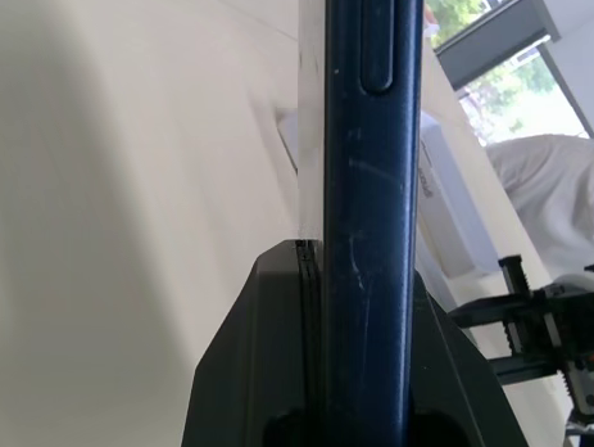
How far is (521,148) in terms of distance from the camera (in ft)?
3.325

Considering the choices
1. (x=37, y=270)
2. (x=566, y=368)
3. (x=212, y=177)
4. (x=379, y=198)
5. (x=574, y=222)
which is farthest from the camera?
(x=574, y=222)

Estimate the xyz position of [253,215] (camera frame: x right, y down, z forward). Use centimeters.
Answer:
(-2.2, -0.4, 25.2)

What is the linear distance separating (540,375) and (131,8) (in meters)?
0.333

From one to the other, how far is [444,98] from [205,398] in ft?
2.749

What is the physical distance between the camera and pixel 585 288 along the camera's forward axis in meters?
0.340

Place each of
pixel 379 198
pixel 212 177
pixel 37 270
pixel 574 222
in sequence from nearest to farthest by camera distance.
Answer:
pixel 379 198 < pixel 37 270 < pixel 212 177 < pixel 574 222

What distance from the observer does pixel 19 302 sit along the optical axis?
0.144 meters

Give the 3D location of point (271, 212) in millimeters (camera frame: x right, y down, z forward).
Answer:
(-13, -6, 265)

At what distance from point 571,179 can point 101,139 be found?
1003 millimetres

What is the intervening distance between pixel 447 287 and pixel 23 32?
1.131 feet

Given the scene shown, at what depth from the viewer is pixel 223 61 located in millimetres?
292

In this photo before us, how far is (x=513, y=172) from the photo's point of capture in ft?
3.302

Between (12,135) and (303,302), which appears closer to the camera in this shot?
(303,302)

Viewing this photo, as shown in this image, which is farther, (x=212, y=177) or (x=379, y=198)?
(x=212, y=177)

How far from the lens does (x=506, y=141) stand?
1.032m

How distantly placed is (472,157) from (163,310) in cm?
71.0

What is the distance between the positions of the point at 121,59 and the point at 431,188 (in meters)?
0.300

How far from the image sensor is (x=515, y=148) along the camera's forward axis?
101.6 cm

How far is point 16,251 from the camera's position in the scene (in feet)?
0.489

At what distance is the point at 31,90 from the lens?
178 mm

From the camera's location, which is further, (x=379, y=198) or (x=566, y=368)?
(x=566, y=368)

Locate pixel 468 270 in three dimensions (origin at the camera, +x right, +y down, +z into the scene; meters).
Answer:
(0.146, 0.040, 0.436)
